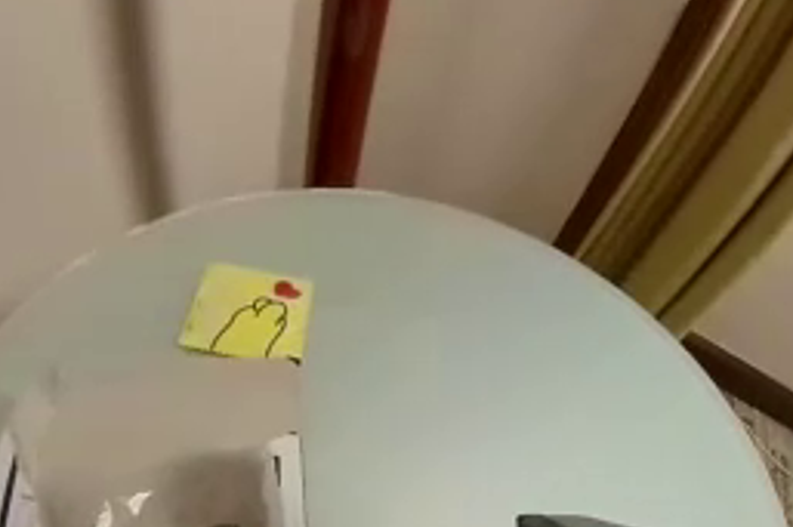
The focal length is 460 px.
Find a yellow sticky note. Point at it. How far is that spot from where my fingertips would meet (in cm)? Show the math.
Where the fingertips would meet: pixel (407, 509), depth ≈ 11.0 cm
Yellow sticky note: pixel (245, 318), depth ≈ 25.5 cm
Forward = object depth - fingertip depth = 25.5 - 11.0 = 14.5 cm
Right of the fingertips ≈ -8.1 cm
Down from the fingertips ≈ -4.1 cm
Distance = √(forward² + right² + down²) = √(14.5² + (-8.1)² + (-4.1)²) = 17.1 cm
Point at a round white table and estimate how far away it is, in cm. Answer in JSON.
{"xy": [482, 408], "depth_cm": 25.4}
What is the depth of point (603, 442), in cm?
25.0
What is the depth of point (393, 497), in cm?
20.6
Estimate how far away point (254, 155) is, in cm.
88.4
